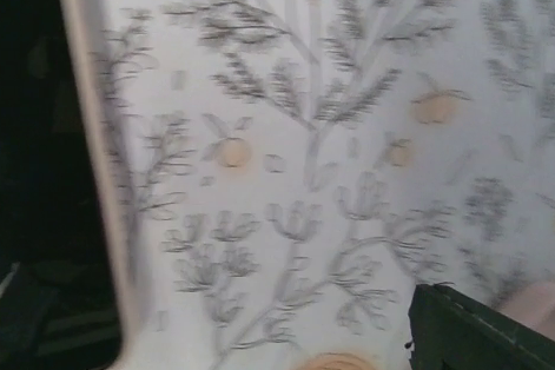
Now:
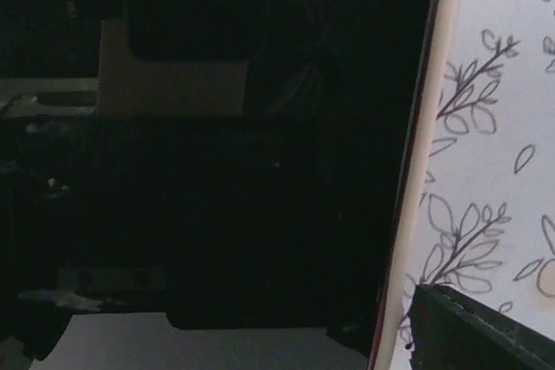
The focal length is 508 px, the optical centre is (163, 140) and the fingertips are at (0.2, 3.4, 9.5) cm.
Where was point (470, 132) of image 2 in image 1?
[139, 70]
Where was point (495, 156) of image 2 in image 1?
[160, 81]
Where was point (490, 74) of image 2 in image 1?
[137, 32]
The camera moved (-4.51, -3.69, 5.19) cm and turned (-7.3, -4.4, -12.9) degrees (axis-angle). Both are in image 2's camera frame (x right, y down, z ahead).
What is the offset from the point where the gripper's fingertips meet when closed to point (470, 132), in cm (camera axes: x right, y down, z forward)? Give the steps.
Same point in image 1: (139, 70)
Lens distortion: small
Without the rotation = (139, 70) rotated by (7.3, 4.4, 12.9) degrees = (202, 4)
Parallax in x = 202 − 470 = -268 px
Pixels from centre = 202 − 163 = 39 px
Depth = (focal length × move right − pixels from centre × move ahead) / parallax = (508 × (-4.51) − 39 × 5.19) / (-268) = (-2291.08 − 202.41) / (-268) = -2493.49 / (-268) = 9.3 cm
Right of the camera = (x − centre x) × depth / focal length = (470 − 163) × 9.3 / 508 = 5.6 cm
Down from the camera = (y − centre y) × depth / focal length = (132 − 140) × 9.3 / 508 = -0.1 cm
Offset = (right, down, depth) − fingertips = (5.6, -0.1, 9.3) − (0.2, 3.4, 9.5) = (5.4, -3.5, -0.2) cm
Is that point where the fingertips would close? no
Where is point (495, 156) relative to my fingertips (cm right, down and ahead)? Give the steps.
Same point in image 1: (160, 81)
Lens distortion: small
Without the rotation = (160, 81) rotated by (7.3, 4.4, 12.9) degrees = (220, 20)
Parallax in x = 220 − 495 = -275 px
Pixels from centre = 220 − 163 = 57 px
Depth = (focal length × move right − pixels from centre × move ahead) / parallax = (508 × (-4.51) − 57 × 5.19) / (-275) = (-2291.08 − 295.83) / (-275) = -2586.91 / (-275) = 9.4 cm
Right of the camera = (x − centre x) × depth / focal length = (495 − 163) × 9.4 / 508 = 6.1 cm
Down from the camera = (y − centre y) × depth / focal length = (156 − 140) × 9.4 / 508 = 0.3 cm
Offset = (right, down, depth) − fingertips = (6.1, 0.3, 9.4) − (0.2, 3.4, 9.5) = (5.9, -3.1, -0.1) cm
Is that point where the fingertips would close? no
